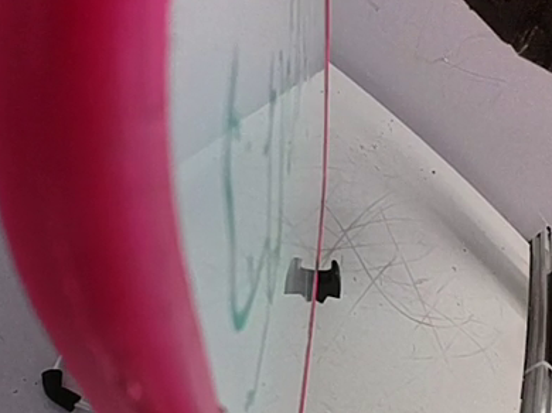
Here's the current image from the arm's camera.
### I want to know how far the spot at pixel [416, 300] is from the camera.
444 millimeters

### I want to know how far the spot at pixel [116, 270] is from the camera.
47 millimeters

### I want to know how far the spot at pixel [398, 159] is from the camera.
615 millimeters

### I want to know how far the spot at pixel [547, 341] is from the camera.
497 millimeters

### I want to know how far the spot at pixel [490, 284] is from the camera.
540 millimeters

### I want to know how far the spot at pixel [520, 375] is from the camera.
458 millimeters

